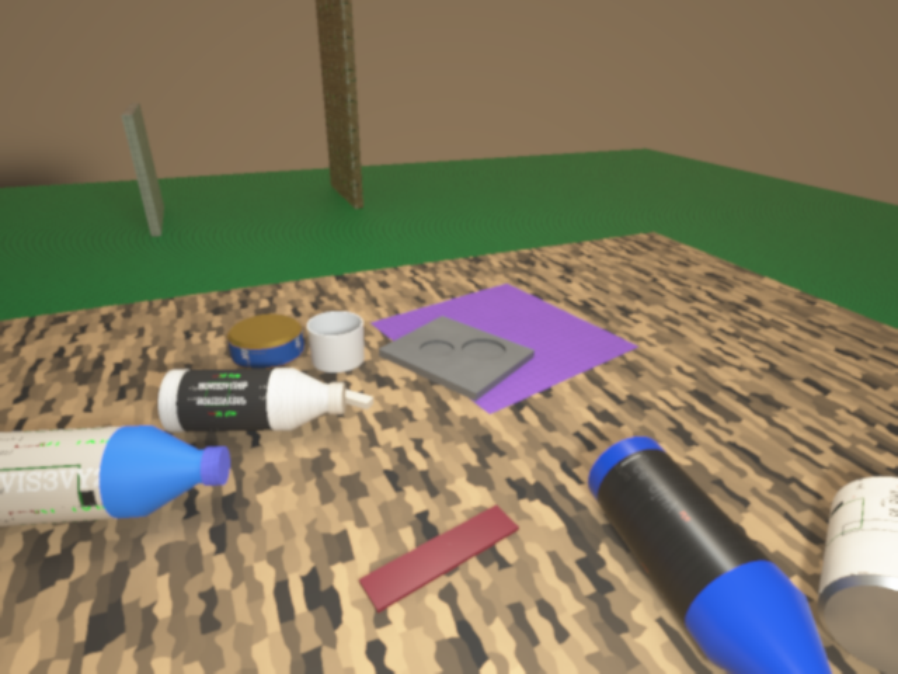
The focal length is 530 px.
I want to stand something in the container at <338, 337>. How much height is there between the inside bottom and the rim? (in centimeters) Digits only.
4.2
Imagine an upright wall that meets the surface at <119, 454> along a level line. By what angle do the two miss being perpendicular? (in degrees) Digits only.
28
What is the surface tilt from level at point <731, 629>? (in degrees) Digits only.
62
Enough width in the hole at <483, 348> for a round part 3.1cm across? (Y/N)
Y
